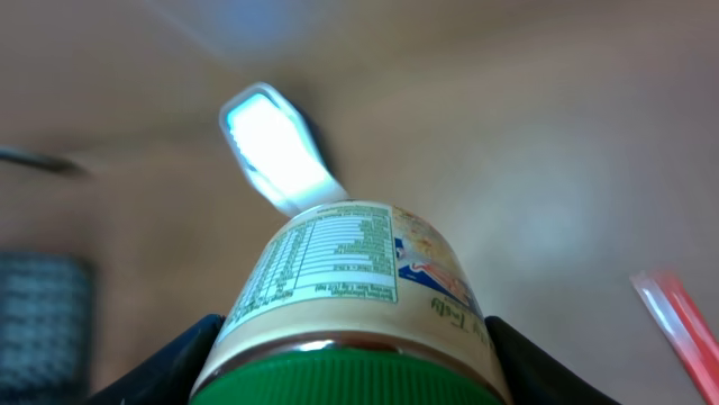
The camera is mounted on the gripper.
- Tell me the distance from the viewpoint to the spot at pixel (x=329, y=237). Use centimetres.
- About 8.9 cm.
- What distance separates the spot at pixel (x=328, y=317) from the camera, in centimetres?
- Around 6.7 cm.
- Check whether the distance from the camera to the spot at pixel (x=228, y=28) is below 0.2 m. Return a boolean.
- false
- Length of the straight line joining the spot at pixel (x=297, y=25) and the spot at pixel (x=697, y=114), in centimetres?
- It's about 39.7 cm.
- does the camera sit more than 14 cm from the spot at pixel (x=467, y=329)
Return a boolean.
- false
